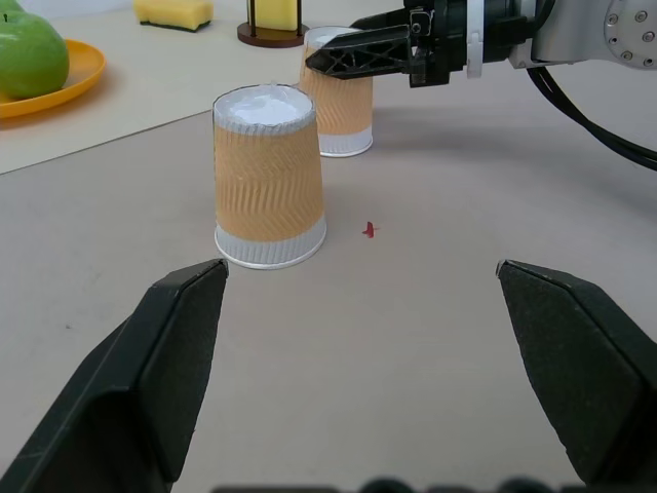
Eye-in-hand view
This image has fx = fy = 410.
Query: Estimate the paper cup seen at (268, 166)'s real width, not how big it looks in the image. A rough figure will do.
Result: 2 inches
Query: Let me know the depth of the paper cup seen at (268, 166). A rough figure will do.
Result: 8 inches
Query: How much does the paper cup seen at (268, 166) measure along its longest side? A rough figure will do.
Result: 4 inches
